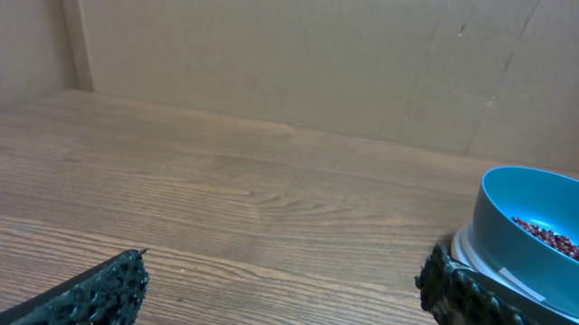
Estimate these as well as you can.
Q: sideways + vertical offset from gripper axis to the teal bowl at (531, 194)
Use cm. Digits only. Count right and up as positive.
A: (28.2, -11.0)
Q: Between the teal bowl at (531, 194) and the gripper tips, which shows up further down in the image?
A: the gripper tips
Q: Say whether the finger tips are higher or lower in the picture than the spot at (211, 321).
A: higher
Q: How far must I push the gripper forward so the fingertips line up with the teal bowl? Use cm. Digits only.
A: 22.0
